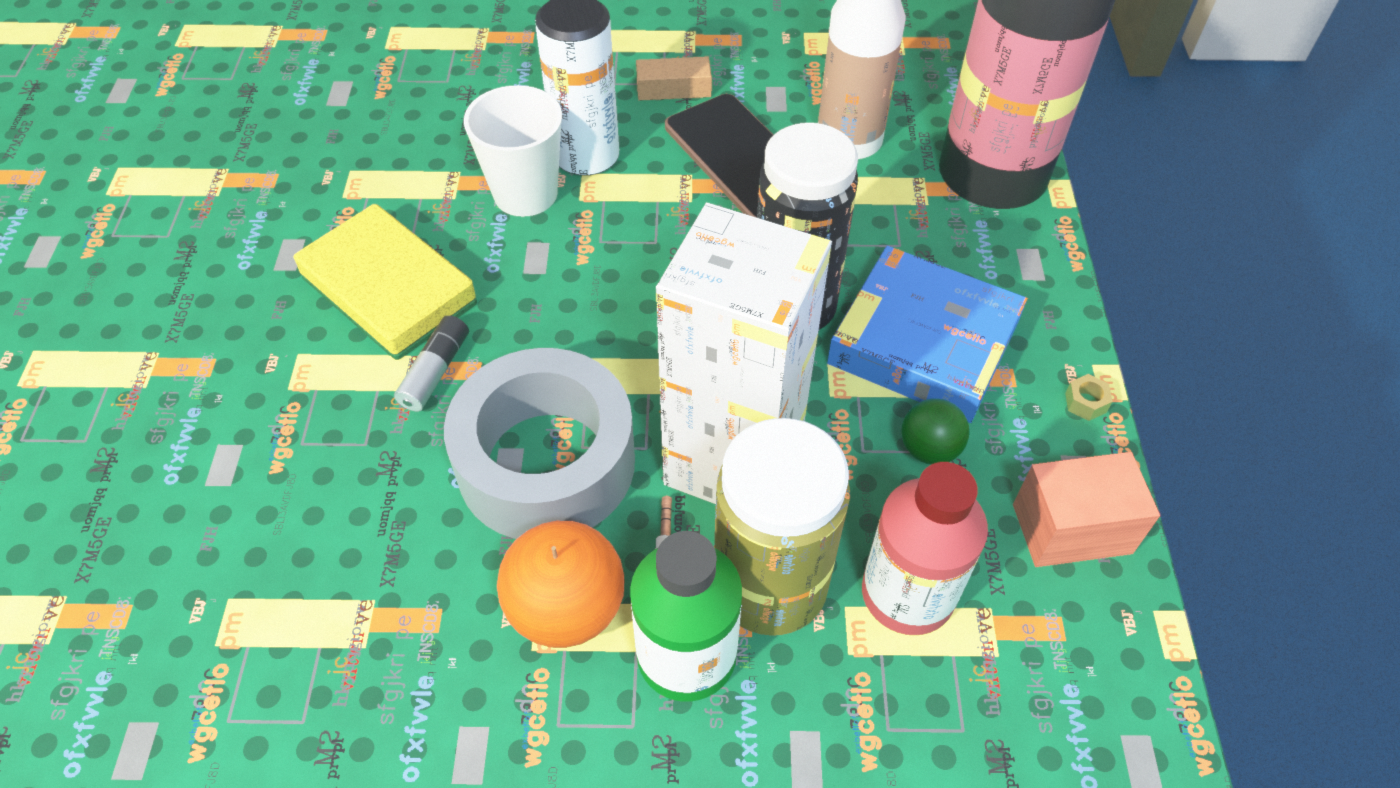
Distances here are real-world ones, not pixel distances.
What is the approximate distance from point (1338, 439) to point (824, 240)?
56.18 inches

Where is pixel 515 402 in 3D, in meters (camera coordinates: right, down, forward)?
(-0.120, 0.006, 0.712)

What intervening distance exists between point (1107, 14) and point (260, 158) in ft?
2.121

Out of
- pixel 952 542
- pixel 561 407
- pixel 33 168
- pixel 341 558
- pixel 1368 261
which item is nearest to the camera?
pixel 952 542

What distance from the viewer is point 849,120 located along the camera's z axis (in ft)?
2.791

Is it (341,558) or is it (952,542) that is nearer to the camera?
(952,542)

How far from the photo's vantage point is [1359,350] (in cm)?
175.7

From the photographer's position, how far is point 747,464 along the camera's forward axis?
553 mm

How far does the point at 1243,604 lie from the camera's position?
1497 mm

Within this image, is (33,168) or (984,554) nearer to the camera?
(984,554)

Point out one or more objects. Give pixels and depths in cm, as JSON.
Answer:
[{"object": "ball", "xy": [935, 431], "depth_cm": 68.2}, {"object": "can", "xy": [580, 81], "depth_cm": 78.9}]

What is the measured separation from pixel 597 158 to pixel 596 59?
0.091m

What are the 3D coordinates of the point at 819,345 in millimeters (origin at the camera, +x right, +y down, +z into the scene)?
(84, -34, 771)

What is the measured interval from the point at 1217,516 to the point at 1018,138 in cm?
100.7

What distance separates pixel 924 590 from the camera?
59.5 centimetres

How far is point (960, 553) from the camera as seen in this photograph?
0.573m

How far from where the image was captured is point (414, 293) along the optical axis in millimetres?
763

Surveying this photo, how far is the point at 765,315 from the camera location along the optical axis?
1.753 feet
